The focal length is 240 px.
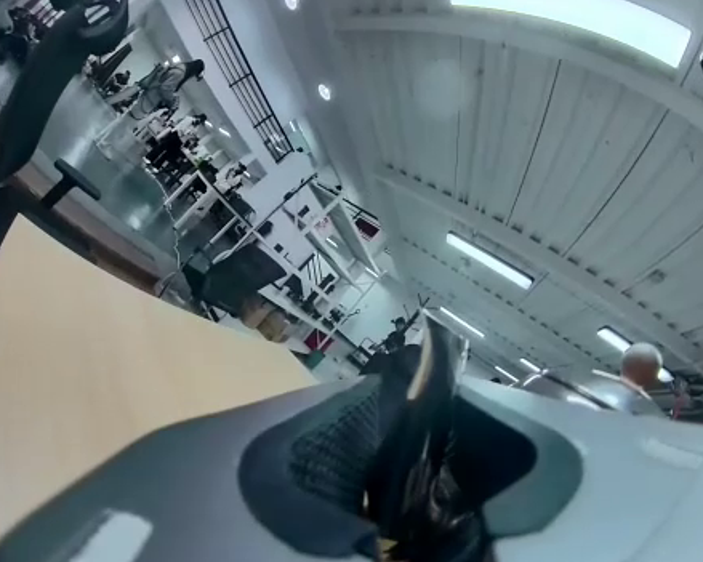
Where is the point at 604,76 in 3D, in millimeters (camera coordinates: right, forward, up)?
(954, 432, 844)

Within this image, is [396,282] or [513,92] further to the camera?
[396,282]

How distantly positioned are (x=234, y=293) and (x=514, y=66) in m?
1.89

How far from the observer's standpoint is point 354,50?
1333 mm

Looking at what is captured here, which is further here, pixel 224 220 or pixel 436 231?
pixel 224 220

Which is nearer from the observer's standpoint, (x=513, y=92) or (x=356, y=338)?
(x=513, y=92)

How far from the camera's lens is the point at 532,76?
2.264ft

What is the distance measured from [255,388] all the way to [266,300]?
1557mm

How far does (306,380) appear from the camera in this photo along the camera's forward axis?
2.278 feet

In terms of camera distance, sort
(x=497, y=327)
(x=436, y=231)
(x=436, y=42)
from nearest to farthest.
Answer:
1. (x=436, y=42)
2. (x=436, y=231)
3. (x=497, y=327)

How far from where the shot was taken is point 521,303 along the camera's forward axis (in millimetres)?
2358

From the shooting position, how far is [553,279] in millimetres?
1650

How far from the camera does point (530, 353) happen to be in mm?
3073

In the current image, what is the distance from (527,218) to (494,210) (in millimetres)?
281

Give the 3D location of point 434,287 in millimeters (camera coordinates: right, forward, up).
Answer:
(1387, 3912, -120)

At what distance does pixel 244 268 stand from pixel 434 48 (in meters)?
1.58

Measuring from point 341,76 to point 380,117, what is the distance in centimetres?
45.0

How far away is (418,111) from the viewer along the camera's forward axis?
4.621ft

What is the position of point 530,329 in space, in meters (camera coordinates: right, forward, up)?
(2.278, 2.563, -0.673)

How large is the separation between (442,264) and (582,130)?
8.079 feet

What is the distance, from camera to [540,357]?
116.58 inches

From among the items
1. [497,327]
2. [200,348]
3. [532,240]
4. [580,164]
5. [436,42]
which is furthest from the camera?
[497,327]

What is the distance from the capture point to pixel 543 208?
122.1 centimetres
